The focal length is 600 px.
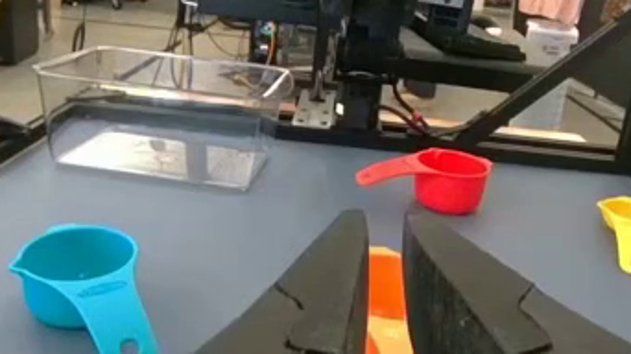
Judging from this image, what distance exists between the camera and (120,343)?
34.3cm

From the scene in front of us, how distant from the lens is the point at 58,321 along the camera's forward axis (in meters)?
0.380

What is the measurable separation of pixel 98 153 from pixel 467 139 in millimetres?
452

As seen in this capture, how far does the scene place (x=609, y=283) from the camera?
0.510m

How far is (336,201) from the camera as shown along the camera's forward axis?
60.8 centimetres

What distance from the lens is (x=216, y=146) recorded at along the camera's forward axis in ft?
2.074

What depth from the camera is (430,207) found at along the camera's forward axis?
61.1 cm

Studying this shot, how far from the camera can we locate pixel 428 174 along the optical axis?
59.2cm

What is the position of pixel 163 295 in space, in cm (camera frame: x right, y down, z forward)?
(-10.7, 8.3, 43.0)

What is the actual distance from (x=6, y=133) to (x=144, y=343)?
40.3 cm

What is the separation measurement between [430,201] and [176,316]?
29.7 cm

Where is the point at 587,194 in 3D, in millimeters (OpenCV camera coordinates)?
(320, 20, 695)

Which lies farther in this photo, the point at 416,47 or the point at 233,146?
the point at 416,47

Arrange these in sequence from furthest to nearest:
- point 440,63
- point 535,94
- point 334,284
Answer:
point 440,63
point 535,94
point 334,284

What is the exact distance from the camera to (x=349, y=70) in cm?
74.0

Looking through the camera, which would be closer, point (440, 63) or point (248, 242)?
point (248, 242)

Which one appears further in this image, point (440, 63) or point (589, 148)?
point (440, 63)

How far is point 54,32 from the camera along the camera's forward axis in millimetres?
4717

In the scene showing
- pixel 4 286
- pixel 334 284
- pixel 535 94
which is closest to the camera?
pixel 334 284

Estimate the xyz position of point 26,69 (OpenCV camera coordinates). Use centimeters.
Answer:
(-197.3, -74.1, 408.0)

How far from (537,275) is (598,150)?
0.381 metres

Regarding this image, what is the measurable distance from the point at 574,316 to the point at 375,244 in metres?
0.467

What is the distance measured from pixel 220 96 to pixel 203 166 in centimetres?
7.5
